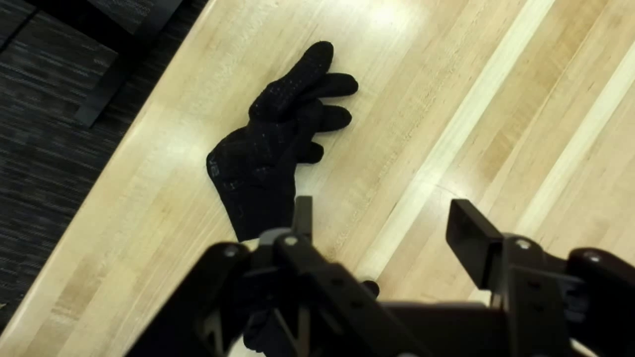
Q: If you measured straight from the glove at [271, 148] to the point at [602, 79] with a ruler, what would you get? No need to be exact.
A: 373 mm
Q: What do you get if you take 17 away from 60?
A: Taking 17 away from 60 leaves 43.
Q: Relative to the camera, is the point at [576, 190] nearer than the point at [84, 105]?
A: Yes
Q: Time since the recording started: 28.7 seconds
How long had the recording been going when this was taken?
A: 28.7 seconds
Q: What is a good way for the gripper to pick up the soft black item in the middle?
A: Pinch the fabric gently and lift
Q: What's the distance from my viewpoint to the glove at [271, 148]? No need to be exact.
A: 303 mm
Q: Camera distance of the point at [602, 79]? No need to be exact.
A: 400 mm
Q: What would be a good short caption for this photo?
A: A black glove lies on a light wooden tabletop in front of a dark gripper.
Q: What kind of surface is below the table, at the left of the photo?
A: A dark grey carpeted floor
